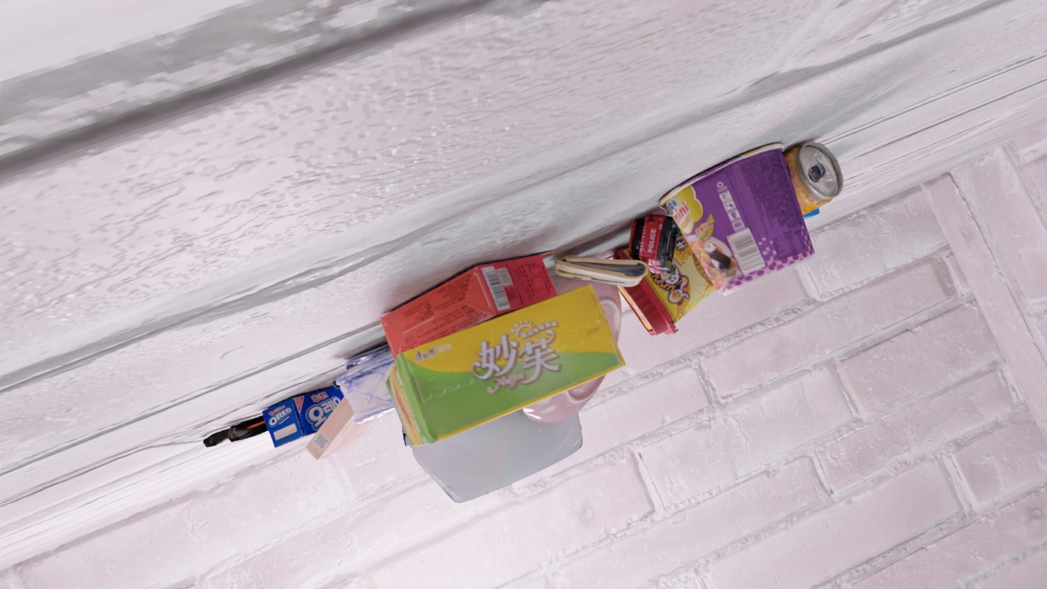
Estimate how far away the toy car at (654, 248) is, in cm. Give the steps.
Opposite edges: (654, 214), (654, 273)
Actual span ≈ 5.7 cm
Span in the image = 273 - 214 = 59 px
Focal length ≈ 750 px
Depth = focal length · actual span / span in the image = 750 · 5.7 / 59 = 72.5 cm
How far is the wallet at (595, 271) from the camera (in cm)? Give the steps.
Opposite edges: (554, 266), (647, 274)
Actual span ≈ 8.9 cm
Span in the image = √((647 - 554)² + (274 - 266)²) = 93 px
Depth = focal length · actual span / span in the image = 750 · 8.9 / 93 = 71.8 cm
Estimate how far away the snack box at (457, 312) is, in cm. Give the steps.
Opposite edges: (383, 331), (547, 269)
Actual span ≈ 15.1 cm
Span in the image = √((547 - 383)² + (331 - 269)²) = 175 px
Depth = focal length · actual span / span in the image = 750 · 15.1 / 175 = 64.7 cm
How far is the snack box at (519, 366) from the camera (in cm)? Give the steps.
Opposite edges: (395, 406), (611, 326)
Actual span ≈ 19.2 cm
Span in the image = √((611 - 395)² + (406 - 326)²) = 230 px
Depth = focal length · actual span / span in the image = 750 · 19.2 / 230 = 62.6 cm
